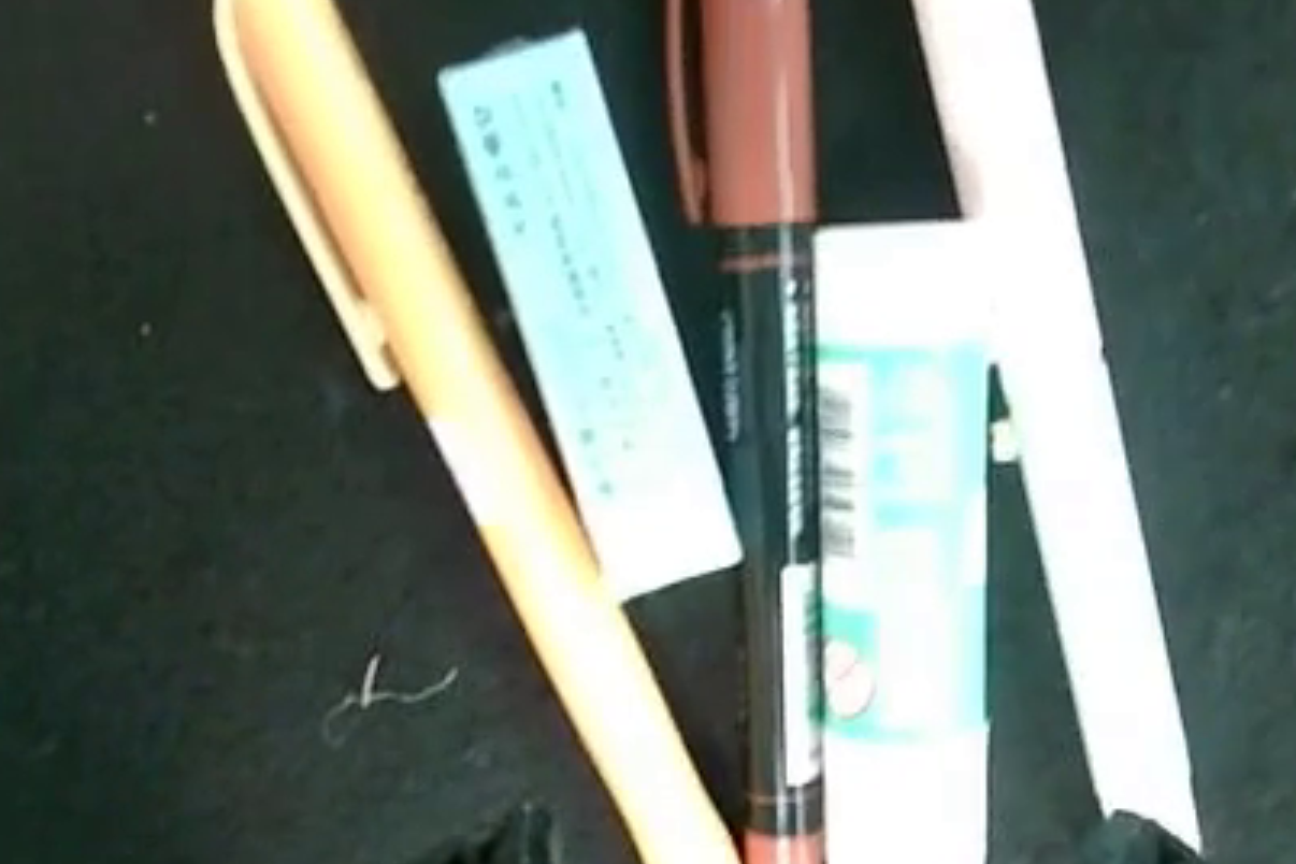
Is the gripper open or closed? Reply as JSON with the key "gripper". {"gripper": "open"}
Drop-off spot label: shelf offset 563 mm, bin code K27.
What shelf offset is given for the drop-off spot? The shelf offset for the drop-off spot is 563 mm.
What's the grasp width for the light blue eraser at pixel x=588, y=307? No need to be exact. Approximately 2cm.
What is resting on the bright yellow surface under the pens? The surface under the pens is black or very dark, not bright yellow.
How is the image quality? Blurry, with overexposed bright areas
